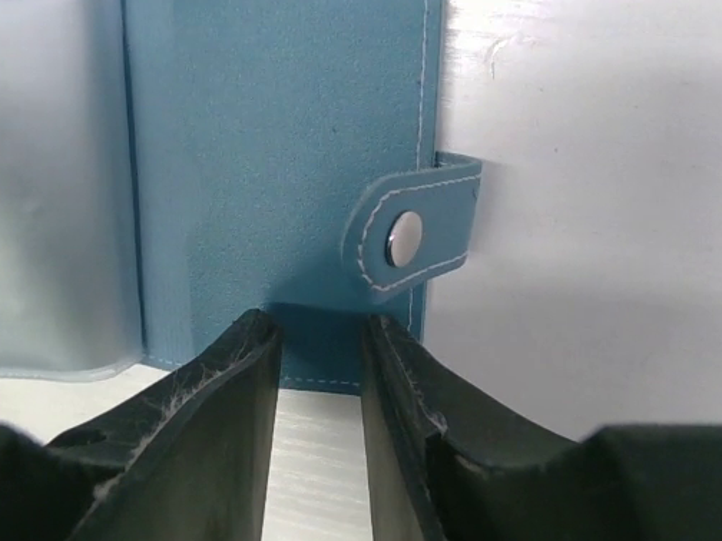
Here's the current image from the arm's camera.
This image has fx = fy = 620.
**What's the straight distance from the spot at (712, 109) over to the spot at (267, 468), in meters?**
0.122 m.

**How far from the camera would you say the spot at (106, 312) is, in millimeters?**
161 mm.

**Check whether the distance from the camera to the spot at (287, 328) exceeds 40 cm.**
No.

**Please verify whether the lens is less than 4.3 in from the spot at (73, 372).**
No.

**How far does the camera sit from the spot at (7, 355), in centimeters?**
16.1 cm.

